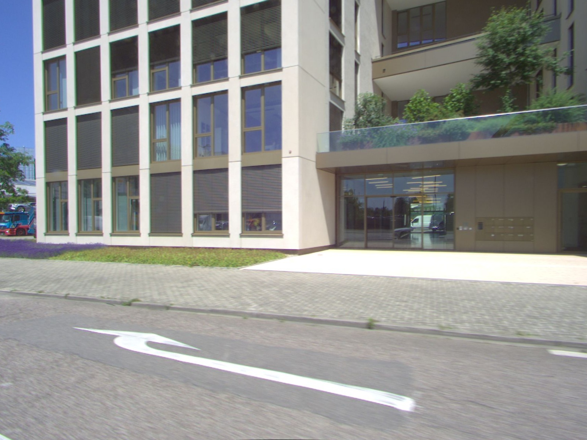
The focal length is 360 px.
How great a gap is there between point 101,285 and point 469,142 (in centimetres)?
1409

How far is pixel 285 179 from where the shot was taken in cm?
1577

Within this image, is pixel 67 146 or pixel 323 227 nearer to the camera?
pixel 323 227

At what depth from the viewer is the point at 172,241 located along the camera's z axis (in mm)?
17959

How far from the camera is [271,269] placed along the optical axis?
447 inches

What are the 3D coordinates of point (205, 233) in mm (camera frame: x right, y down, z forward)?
(-4269, 614, 17257)

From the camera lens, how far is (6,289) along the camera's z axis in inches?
355

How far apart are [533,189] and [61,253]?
2127 centimetres

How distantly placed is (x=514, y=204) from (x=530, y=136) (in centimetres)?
334

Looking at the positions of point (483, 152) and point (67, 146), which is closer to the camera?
point (483, 152)

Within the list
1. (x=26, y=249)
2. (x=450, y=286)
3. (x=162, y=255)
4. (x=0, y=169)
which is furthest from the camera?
(x=0, y=169)

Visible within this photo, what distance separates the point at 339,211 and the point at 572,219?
11.5m

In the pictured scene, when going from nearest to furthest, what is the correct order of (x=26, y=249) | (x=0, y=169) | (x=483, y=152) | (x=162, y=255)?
(x=162, y=255)
(x=483, y=152)
(x=26, y=249)
(x=0, y=169)

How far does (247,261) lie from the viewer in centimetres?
1248

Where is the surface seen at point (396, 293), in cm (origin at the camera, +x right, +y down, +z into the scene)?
(221, 154, 787)

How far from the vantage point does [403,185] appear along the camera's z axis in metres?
18.2

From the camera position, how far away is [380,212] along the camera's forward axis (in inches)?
1111

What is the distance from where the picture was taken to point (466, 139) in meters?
15.9

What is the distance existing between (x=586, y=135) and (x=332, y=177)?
1011cm

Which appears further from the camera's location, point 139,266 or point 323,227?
point 323,227

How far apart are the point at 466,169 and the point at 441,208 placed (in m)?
1.97

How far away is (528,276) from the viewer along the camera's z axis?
10.1 m

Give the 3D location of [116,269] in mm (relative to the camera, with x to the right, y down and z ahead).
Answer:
(-5840, 1572, 11598)
